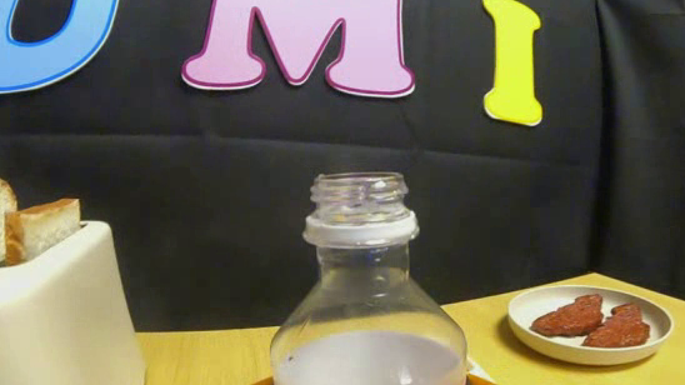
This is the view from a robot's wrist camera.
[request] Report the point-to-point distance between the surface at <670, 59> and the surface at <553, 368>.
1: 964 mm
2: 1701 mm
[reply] 1
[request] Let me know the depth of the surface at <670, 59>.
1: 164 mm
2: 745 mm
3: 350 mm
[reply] 2
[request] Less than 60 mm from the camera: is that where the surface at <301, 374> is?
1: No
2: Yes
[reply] 1
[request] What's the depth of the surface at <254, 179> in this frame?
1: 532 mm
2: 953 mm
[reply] 1
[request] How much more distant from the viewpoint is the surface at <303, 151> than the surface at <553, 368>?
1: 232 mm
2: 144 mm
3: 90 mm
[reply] 1
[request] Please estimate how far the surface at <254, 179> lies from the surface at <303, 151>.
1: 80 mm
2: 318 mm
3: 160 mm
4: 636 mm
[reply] 1
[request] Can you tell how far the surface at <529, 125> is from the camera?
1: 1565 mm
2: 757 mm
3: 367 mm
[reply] 2
